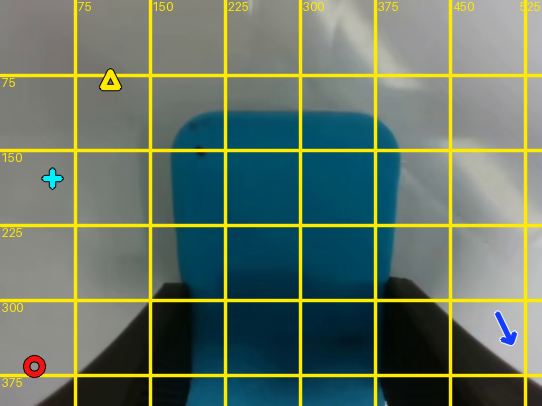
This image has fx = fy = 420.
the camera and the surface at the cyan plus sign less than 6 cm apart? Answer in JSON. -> {"estimate": false}
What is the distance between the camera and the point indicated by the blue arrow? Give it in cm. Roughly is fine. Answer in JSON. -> {"estimate_cm": 14}
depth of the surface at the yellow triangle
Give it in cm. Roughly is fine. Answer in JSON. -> {"estimate_cm": 13}
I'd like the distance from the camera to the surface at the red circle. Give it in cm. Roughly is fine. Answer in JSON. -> {"estimate_cm": 15}
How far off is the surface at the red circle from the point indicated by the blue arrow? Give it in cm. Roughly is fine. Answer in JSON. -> {"estimate_cm": 16}
